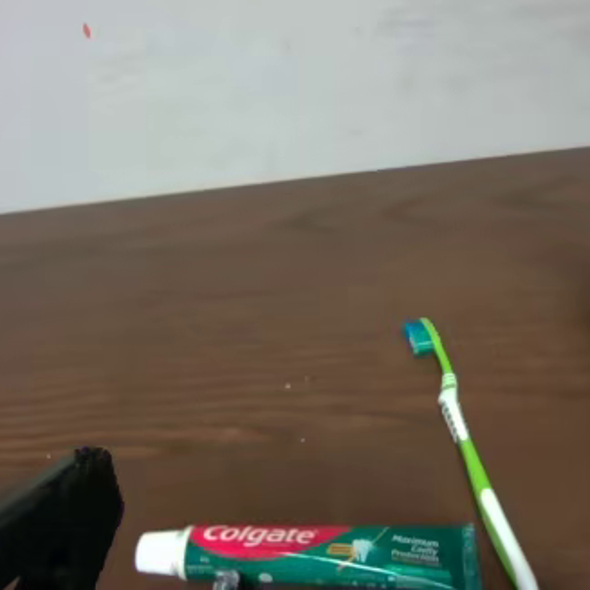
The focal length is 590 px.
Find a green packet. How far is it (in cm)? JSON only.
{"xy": [367, 556], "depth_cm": 24.3}
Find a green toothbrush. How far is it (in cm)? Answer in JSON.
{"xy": [423, 336], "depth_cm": 37.5}
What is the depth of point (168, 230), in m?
0.548
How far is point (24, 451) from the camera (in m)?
0.332
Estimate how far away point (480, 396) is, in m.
0.340
